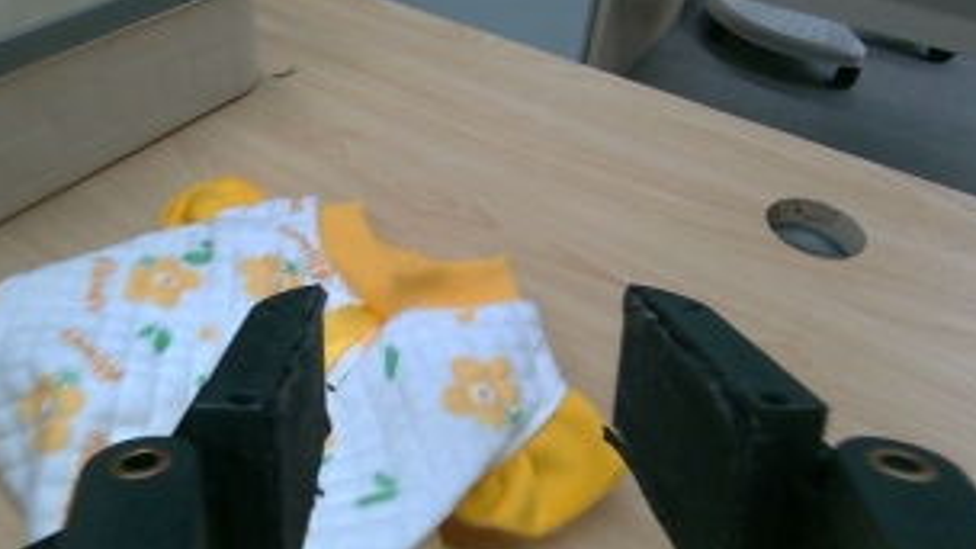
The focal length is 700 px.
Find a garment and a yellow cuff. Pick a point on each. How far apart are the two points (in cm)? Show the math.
Garment: pixel (75, 351), depth ≈ 24.2 cm
Yellow cuff: pixel (557, 476), depth ≈ 23.8 cm
Gap across the image ≈ 17.2 cm
Depth gap = 24.2 - 23.8 = 0.4 cm
Total distance = sqrt(gap across the image^2 + depth gap^2) = sqrt(17.2^2 + 0.4^2) = 17.2 cm
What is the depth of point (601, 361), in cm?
29.8
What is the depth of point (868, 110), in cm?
146.2
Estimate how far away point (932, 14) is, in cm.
106.6
